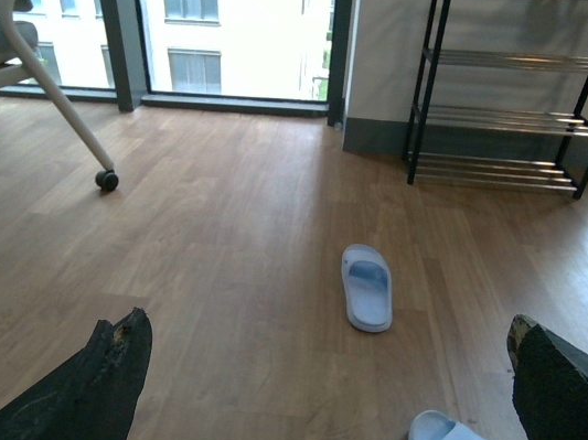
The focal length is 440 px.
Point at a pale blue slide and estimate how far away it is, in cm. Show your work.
Pixel: (366, 276)
Edge pixels: (345, 289), (391, 287)
Size in the image = sqrt((391 - 345)^2 + (289 - 287)^2) = 46 px
Physical size ≈ 9.0 cm
Depth = focal length * physical size / size in the image = 440 * 9.0 / 46 = 86.1 cm
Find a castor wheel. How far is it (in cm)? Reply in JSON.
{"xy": [106, 179], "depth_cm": 121.2}
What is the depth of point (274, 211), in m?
1.158
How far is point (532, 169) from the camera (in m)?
1.409
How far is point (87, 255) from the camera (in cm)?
96.7
